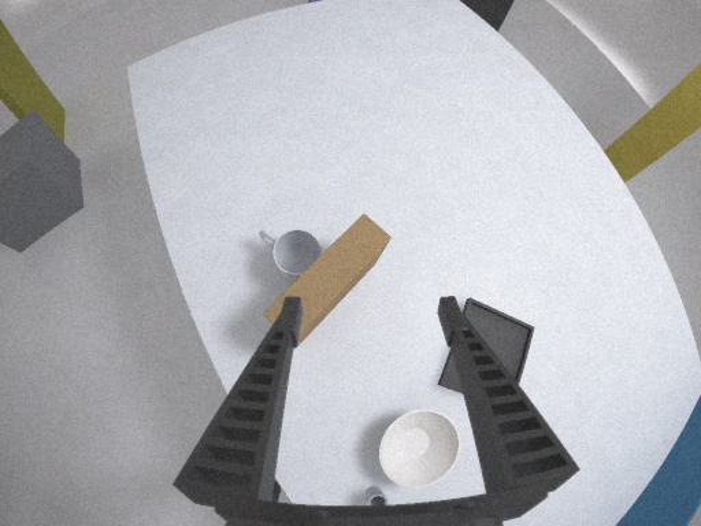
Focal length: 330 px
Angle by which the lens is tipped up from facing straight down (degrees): 18
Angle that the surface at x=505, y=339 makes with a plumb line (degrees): 90
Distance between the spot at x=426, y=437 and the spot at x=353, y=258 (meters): 0.321
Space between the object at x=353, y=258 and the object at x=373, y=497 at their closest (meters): 0.263
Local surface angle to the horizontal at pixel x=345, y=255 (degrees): 0
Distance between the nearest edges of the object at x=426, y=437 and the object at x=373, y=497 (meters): 0.028
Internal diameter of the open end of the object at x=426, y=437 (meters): 0.123
